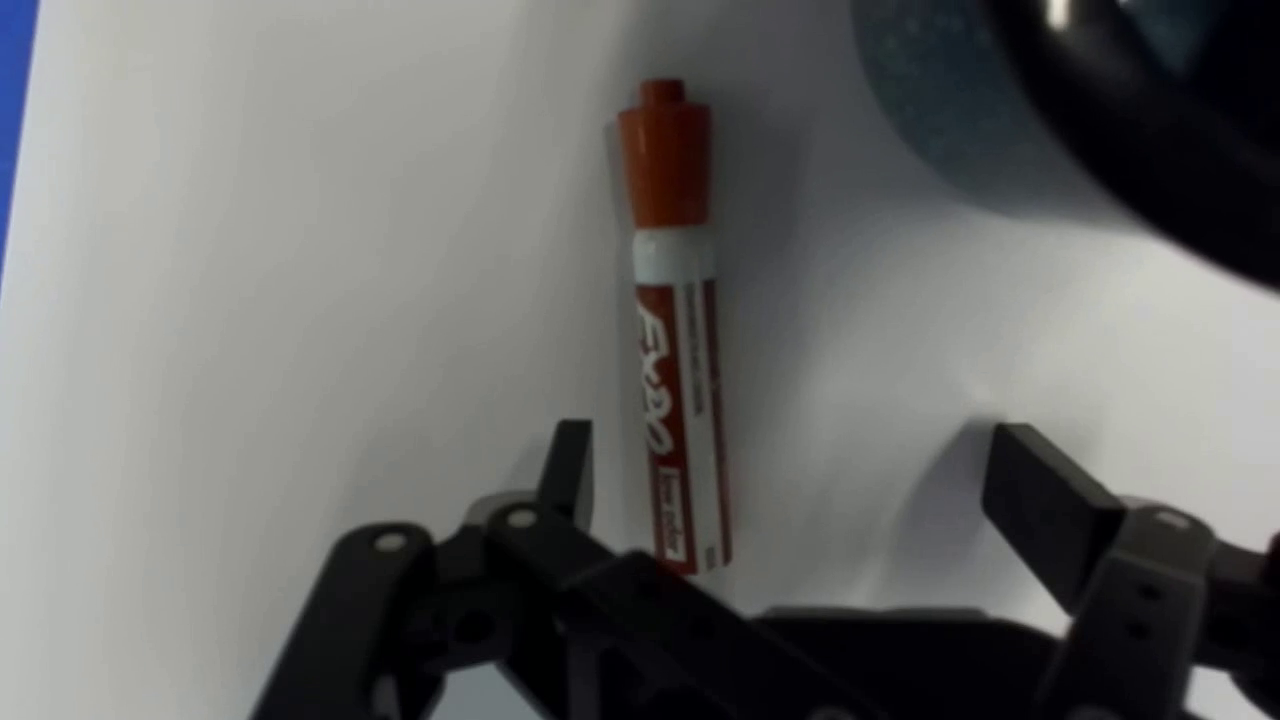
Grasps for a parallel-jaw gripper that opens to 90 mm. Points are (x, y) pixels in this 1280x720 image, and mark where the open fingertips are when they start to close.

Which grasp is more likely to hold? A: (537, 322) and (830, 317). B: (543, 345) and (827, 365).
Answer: B

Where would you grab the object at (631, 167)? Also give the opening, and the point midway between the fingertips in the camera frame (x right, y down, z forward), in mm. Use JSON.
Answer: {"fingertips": [[593, 336], [772, 325]], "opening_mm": 39, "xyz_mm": [8, -7, 159]}

